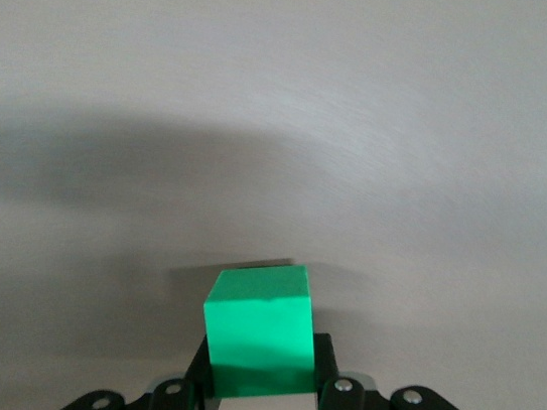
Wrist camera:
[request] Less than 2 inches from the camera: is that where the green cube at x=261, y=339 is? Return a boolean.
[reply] false
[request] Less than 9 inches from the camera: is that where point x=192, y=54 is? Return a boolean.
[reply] true
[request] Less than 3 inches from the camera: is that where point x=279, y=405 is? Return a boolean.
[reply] false
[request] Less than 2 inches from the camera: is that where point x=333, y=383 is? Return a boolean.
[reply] false
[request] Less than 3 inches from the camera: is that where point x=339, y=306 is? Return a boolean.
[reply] false
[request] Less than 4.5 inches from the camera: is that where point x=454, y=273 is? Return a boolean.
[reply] false
